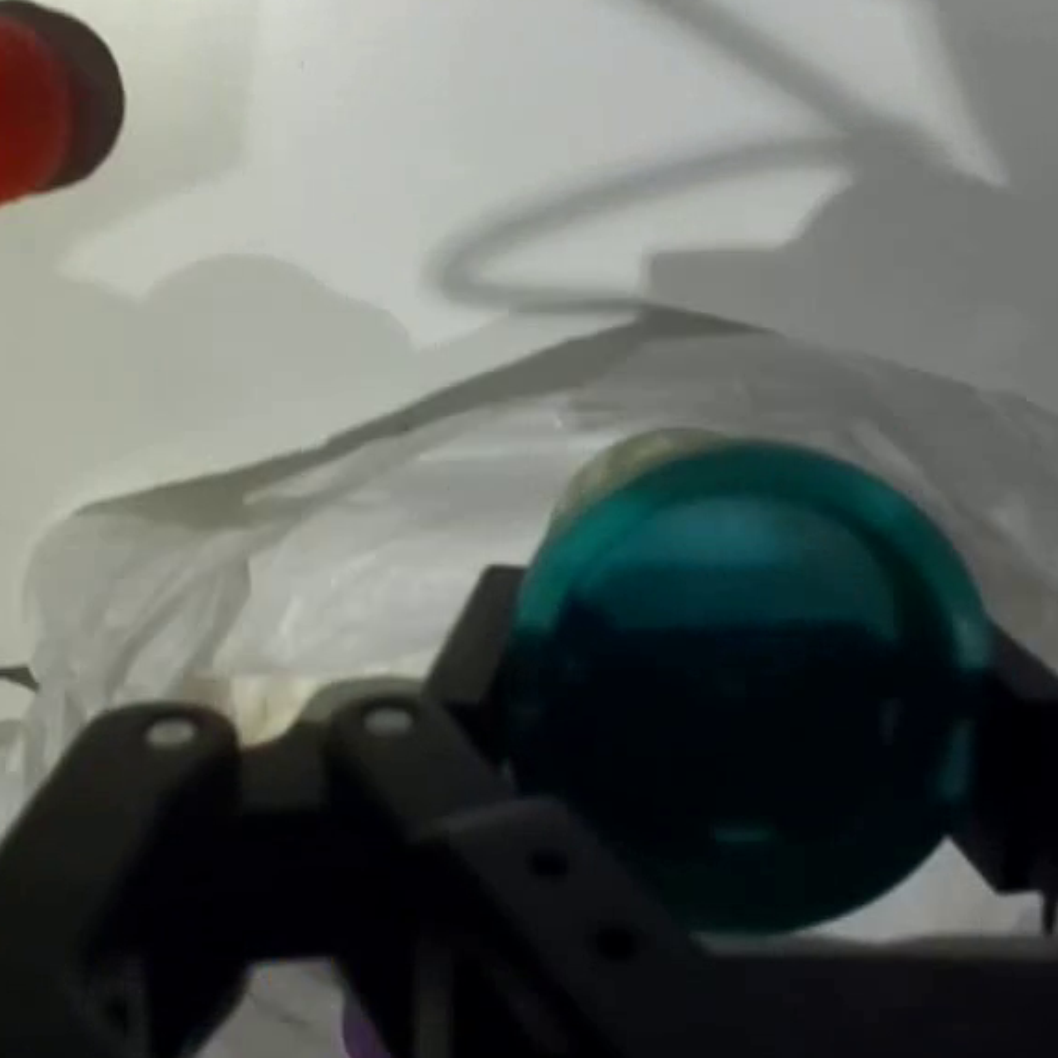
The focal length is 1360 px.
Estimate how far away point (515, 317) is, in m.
0.328
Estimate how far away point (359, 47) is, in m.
0.302
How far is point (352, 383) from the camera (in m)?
0.336
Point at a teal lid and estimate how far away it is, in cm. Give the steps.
Pixel: (750, 646)
Edges: (564, 520), (946, 832)
Size in the image = sqrt((946 - 564)**2 + (832 - 520)**2) = 493 px
Physical size ~ 5.2 cm
Depth = focal length * physical size / size in the image = 1360 * 5.2 / 493 = 14.3 cm
